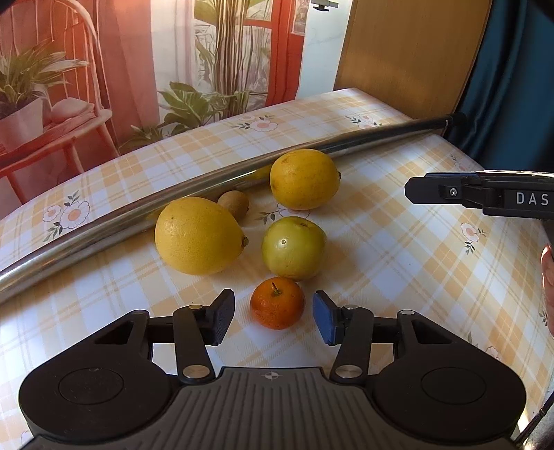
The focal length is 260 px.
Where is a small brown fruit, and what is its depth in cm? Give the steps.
Pixel: (233, 200)
Endpoints: (225, 192), (246, 212)
Size in pixels = √((246 − 225)² + (212 − 192)²) = 29 px
Actual size ≈ 2.5 cm
Depth = focal length × actual size / size in pixels = 260 × 2.5 / 29 = 22.4 cm
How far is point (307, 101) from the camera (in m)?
0.430
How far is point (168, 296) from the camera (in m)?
0.178
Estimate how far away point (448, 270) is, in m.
0.215
